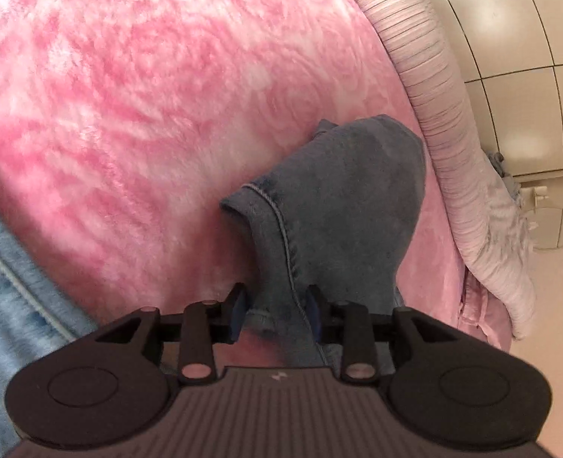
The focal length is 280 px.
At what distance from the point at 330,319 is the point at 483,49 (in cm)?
199.6

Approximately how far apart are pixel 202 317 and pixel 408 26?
1.778 feet

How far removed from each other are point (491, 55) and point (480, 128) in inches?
21.71

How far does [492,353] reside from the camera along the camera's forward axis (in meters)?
0.056

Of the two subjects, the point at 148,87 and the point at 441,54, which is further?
the point at 441,54

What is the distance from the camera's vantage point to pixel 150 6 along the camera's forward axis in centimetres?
12.0

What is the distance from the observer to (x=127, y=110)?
0.116 metres

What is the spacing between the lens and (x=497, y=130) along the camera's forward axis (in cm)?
144.3

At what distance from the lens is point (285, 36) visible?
209 millimetres

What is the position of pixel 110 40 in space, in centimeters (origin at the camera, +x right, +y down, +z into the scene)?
(-9.3, -10.2, 10.5)

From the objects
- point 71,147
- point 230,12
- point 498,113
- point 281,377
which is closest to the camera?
point 281,377

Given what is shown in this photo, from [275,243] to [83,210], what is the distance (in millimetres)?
91

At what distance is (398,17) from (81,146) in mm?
518

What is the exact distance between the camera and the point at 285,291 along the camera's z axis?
0.136 meters

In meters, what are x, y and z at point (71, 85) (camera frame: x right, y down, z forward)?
(-0.101, -0.068, 0.092)

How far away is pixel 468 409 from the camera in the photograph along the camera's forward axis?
0.134 ft

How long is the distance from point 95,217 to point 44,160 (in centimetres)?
3.7

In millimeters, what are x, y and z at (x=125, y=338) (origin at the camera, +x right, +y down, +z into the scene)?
(-52, 37, 78)

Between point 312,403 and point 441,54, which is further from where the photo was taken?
point 441,54

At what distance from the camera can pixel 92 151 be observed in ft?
0.341

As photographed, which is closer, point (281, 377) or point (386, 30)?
point (281, 377)

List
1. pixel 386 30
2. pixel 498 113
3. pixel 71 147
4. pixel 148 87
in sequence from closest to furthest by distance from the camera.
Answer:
1. pixel 71 147
2. pixel 148 87
3. pixel 386 30
4. pixel 498 113

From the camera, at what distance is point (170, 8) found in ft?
0.427
